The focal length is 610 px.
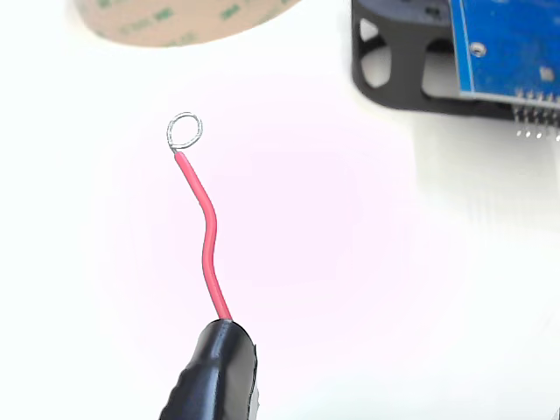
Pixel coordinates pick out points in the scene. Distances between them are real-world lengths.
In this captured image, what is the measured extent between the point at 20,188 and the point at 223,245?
0.502 feet

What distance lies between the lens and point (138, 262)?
0.328m

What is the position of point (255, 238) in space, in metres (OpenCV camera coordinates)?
(-0.022, 0.014, 0.330)

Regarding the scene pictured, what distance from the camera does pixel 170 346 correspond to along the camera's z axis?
0.301 meters

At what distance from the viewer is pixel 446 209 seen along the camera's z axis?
1.080 feet

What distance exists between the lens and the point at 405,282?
30.9 cm

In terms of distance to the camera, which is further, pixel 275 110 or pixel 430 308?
pixel 275 110

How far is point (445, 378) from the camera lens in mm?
279

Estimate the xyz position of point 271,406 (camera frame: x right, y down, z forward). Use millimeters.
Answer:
(-12, 94, 280)

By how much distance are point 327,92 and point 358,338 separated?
16.5 cm

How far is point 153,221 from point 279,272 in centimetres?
8.2

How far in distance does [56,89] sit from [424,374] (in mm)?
324

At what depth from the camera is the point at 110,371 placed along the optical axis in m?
0.295

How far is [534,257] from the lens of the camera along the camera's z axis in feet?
1.011

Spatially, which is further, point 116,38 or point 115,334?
point 116,38

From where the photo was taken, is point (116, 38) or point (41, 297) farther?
point (116, 38)

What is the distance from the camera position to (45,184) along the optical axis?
36.4cm

